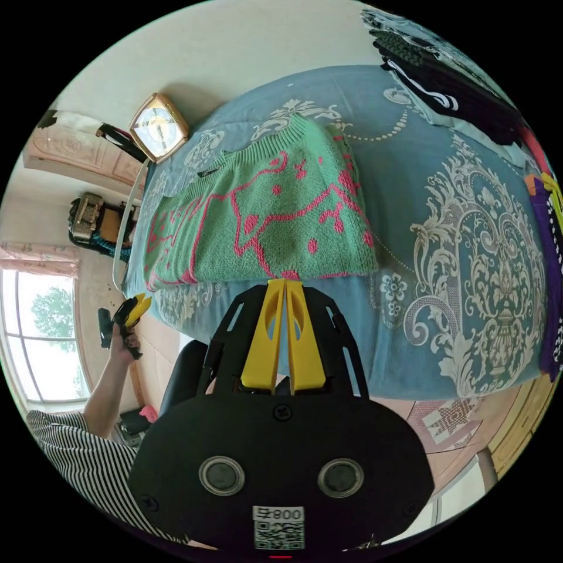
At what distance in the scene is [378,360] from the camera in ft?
0.72

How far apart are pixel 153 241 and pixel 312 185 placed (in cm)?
62.2

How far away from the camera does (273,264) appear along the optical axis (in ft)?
0.85

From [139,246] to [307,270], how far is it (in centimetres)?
103.3

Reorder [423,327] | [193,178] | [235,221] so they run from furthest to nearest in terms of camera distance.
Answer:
[193,178], [235,221], [423,327]

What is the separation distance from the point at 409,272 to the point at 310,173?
24.0cm

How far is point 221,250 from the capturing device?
0.30 meters

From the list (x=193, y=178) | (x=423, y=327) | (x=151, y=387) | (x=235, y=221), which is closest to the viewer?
(x=423, y=327)

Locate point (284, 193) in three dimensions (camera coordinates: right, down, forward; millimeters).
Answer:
(2, -167, 269)

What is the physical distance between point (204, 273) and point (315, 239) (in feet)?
0.75

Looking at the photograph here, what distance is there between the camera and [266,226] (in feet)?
0.89

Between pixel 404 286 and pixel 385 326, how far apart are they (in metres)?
0.07

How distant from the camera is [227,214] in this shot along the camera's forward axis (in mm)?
319

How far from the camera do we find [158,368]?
191.8 cm

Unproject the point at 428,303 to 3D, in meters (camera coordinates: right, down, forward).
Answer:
(0.227, 0.027, 0.195)

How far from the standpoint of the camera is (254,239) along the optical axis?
0.887 ft

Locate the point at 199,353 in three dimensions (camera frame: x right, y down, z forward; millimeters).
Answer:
(-241, 192, 411)

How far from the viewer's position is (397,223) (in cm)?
22.5

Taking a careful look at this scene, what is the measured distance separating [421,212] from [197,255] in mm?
444

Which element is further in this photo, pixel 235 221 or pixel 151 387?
pixel 151 387

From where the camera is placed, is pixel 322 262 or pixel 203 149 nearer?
pixel 322 262

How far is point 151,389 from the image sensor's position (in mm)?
2112
